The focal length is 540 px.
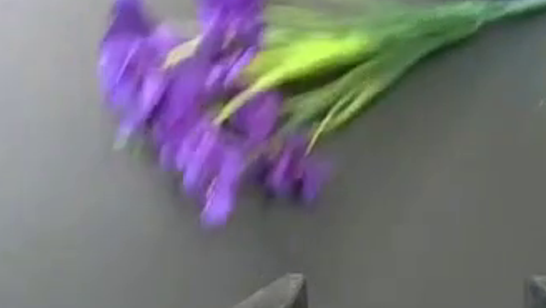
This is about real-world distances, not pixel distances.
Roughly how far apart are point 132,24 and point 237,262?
11.4 centimetres

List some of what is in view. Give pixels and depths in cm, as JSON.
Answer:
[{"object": "purple spray", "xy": [212, 104], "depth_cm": 24.2}]

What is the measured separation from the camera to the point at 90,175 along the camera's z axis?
253 millimetres

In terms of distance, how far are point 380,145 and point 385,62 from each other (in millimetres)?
43

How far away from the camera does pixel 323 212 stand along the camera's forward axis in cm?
24.7

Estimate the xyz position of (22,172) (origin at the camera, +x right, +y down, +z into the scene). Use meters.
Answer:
(-0.105, 0.009, 0.253)

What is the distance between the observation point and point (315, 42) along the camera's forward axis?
259 mm

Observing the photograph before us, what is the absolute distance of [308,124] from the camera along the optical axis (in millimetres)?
261

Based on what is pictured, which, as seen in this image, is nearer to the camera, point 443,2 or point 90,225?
point 90,225

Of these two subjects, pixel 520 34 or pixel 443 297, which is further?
pixel 520 34

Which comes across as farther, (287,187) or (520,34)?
(520,34)

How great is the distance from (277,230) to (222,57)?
0.255ft

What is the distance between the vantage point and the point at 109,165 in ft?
0.837

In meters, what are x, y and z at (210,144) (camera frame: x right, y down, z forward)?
(-0.025, -0.004, 0.238)

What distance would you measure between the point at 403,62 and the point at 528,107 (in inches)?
2.86

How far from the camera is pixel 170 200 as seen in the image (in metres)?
0.248

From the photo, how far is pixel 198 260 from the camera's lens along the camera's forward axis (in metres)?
0.237

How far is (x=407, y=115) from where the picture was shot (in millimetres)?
270
